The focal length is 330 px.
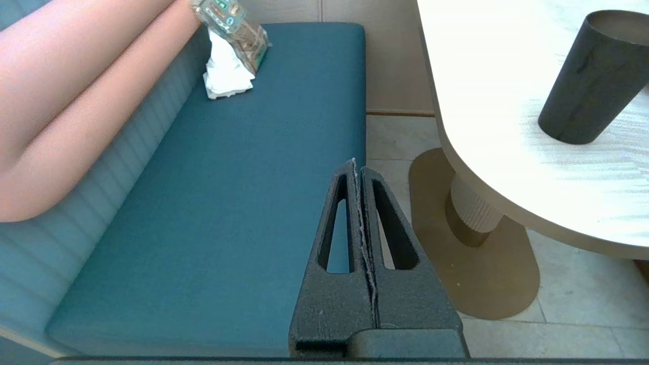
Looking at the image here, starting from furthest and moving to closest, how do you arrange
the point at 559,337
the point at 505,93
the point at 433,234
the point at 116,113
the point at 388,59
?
the point at 388,59
the point at 433,234
the point at 559,337
the point at 116,113
the point at 505,93

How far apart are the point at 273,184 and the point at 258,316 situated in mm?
296

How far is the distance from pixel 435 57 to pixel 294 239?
0.41 m

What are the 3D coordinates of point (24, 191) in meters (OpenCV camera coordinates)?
(-0.464, 0.006, 0.496)

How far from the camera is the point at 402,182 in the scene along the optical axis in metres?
1.44

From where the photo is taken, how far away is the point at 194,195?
0.74 metres

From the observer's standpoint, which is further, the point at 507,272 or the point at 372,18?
the point at 372,18

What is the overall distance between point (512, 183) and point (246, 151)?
25.19 inches

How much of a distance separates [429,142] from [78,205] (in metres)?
1.41

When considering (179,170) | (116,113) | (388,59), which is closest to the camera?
(116,113)

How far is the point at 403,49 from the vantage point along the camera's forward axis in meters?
1.48

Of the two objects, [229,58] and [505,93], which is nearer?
[505,93]

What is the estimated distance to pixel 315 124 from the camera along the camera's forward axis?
0.90 meters

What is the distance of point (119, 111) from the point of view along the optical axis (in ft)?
2.19

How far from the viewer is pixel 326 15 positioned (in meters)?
1.39

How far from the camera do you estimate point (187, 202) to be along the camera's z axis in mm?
733

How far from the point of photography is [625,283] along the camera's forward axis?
42.54 inches

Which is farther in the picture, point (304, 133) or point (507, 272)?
point (507, 272)

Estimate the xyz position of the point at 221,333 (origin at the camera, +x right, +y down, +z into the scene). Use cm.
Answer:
(-18.0, 24.6, 55.4)

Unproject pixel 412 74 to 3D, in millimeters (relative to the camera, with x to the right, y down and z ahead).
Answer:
(402, -534, 1563)

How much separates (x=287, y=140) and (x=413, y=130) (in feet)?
3.29

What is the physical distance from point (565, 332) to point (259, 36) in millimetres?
1342

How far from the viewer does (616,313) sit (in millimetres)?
1022
